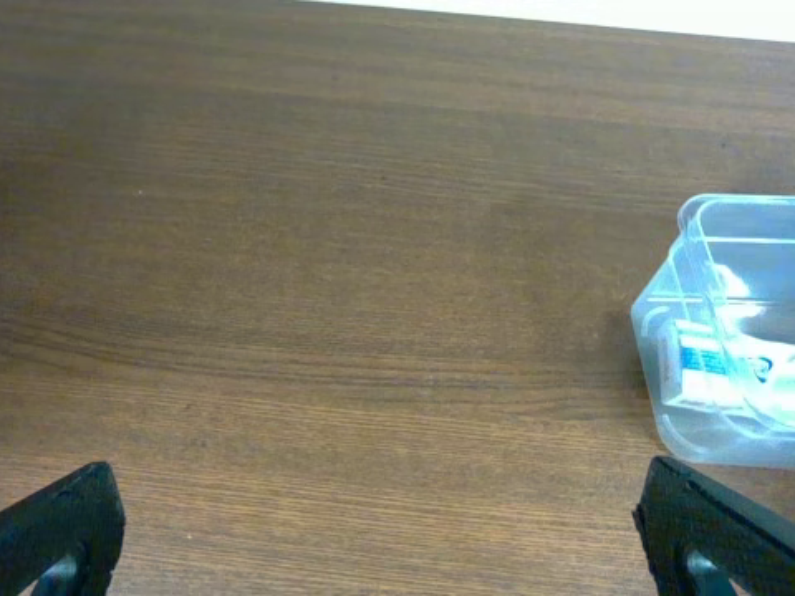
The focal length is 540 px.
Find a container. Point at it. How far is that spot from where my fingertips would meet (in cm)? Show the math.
Where the fingertips would meet: pixel (381, 489), depth ≈ 9.5 cm
Container: pixel (787, 272), depth ≈ 35.1 cm
Forward = object depth - fingertip depth = 35.1 - 9.5 = 25.6 cm
Right of the fingertips ≈ 26.5 cm
Down from the fingertips ≈ -5.2 cm
Total distance = √(forward² + right² + down²) = √(25.6² + 26.5² + (-5.2)²) = 37.2 cm
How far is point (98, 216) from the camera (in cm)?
39.4
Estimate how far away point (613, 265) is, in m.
0.39
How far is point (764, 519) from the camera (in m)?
0.07
